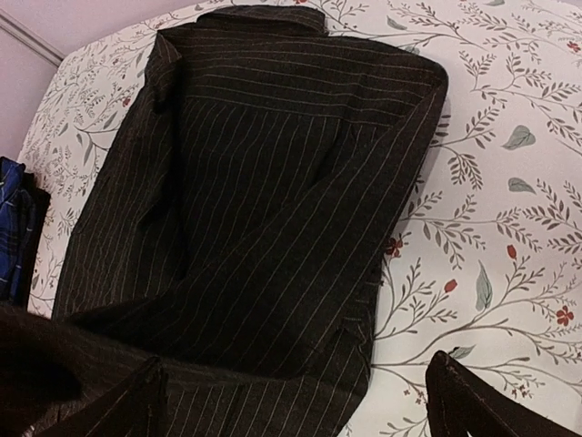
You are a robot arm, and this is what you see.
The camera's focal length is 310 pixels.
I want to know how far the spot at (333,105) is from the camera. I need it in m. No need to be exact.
Approximately 0.24m.
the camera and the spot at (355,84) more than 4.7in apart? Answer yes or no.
yes
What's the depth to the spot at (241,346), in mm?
198mm or so.
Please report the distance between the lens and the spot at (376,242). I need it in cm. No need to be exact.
About 18cm from the camera.
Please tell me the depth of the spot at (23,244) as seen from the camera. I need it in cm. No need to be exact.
34cm from the camera.
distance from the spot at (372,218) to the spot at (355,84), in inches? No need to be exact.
They're about 5in apart.
